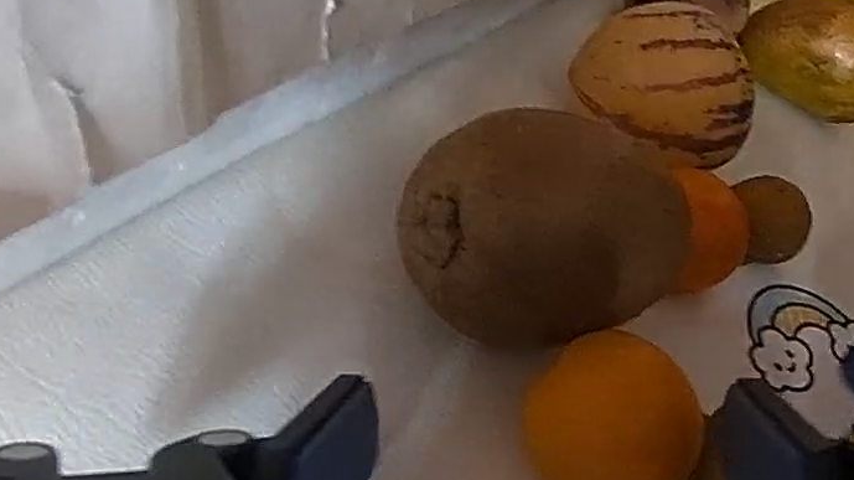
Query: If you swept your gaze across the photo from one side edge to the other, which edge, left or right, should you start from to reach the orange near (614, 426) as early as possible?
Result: right
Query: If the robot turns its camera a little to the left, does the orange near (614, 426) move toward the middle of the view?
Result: no
